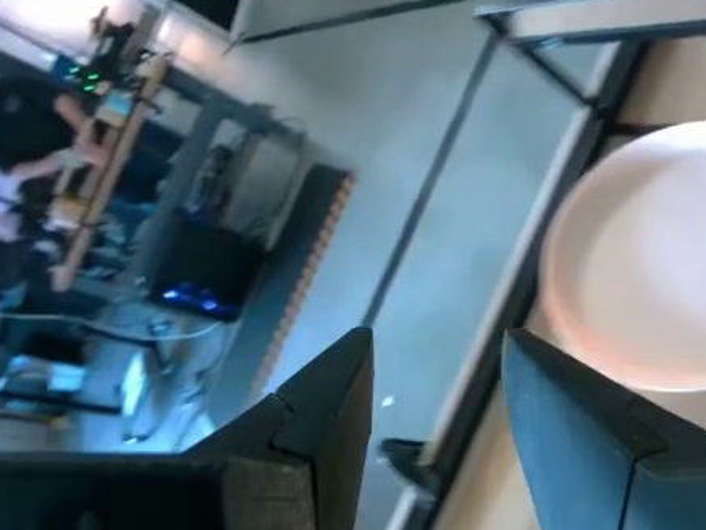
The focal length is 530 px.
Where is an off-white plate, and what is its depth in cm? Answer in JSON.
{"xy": [701, 241], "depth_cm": 35.0}
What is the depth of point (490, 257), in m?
1.693
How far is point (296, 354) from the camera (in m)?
2.375
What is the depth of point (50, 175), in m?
2.961
